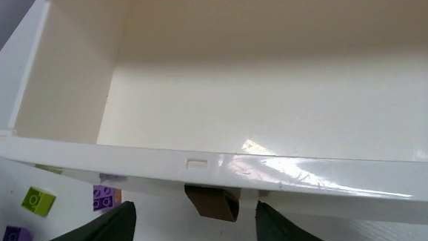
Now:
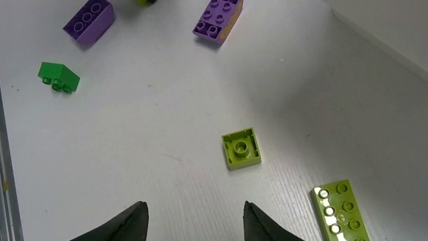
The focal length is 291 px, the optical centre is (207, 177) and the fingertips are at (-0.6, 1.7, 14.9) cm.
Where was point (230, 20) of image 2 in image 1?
[115, 185]
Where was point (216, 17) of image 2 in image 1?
[104, 191]
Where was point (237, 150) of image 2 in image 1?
out of view
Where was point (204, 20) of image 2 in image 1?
[97, 197]
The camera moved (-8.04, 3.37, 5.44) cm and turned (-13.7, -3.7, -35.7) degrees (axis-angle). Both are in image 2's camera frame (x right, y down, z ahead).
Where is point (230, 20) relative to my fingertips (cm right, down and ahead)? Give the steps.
Same point in image 1: (115, 185)
Lens distortion: small
Corrected for the turn = (115, 185) rotated by (13.7, 3.7, 35.7) degrees = (165, 68)
Disparity in x = 165 - 230 = -65 px
Pixels from centre = 165 - 207 = -42 px
Depth = (focal length * move right - pixels from centre * move ahead) / disparity = (291 * (-8.04) - (-42) * 5.44) / (-65) = (-2339.64 - (-228.48)) / (-65) = -2111.16 / (-65) = 32.5 cm
Right of the camera: about 2.6 cm
Down from the camera: about -17.7 cm
Offset = (right, down, depth) - fingertips = (2.6, -17.7, 32.5) - (-0.6, 1.7, 14.9) = (3.2, -19.4, 17.6) cm
Between the fingers? no
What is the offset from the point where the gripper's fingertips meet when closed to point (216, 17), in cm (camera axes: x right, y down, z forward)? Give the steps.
Same point in image 1: (104, 191)
Lens distortion: small
Corrected for the turn = (104, 191) rotated by (13.7, 3.7, 35.7) degrees = (153, 66)
Disparity in x = 153 - 216 = -63 px
Pixels from centre = 153 - 207 = -54 px
Depth = (focal length * move right - pixels from centre * move ahead) / disparity = (291 * (-8.04) - (-54) * 5.44) / (-63) = (-2339.64 - (-293.76)) / (-63) = -2045.88 / (-63) = 32.5 cm
Right of the camera = (x - centre x) * depth / focal length = (216 - 207) * 32.5 / 291 = 1.0 cm
Down from the camera = (y - centre y) * depth / focal length = (17 - 177) * 32.5 / 291 = -17.9 cm
Offset = (right, down, depth) - fingertips = (1.0, -17.9, 32.5) - (-0.6, 1.7, 14.9) = (1.6, -19.6, 17.6) cm
Between the fingers? no
